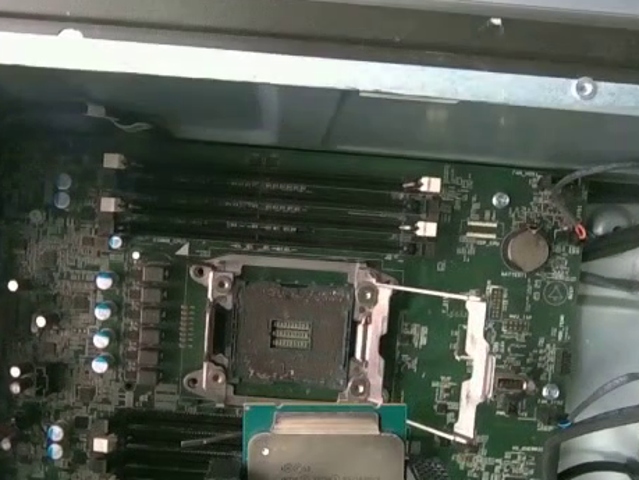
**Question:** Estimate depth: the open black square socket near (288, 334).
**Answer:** It's roughly 27.2 cm from the lens.

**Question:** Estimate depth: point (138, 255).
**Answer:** It's roughly 26.9 cm from the lens.

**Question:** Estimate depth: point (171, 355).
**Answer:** It's roughly 27.2 cm from the lens.

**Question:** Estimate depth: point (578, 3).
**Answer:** It's roughly 30.4 cm from the lens.

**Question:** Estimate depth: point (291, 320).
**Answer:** It's roughly 27.2 cm from the lens.

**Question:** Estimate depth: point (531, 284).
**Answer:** It's roughly 28.3 cm from the lens.

